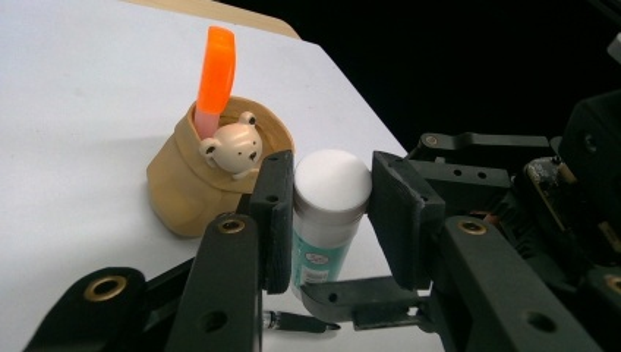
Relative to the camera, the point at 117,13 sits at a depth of 0.33 meters.
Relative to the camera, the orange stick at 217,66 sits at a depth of 0.16 meters.
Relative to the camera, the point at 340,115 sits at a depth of 0.47 meters.
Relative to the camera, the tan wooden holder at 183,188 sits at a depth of 0.20 meters.
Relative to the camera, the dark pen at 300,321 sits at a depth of 0.22 meters.
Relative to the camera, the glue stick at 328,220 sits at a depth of 0.10 meters.
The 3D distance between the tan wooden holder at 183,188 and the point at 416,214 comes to 0.16 meters.
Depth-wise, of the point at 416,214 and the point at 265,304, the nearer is the point at 416,214.
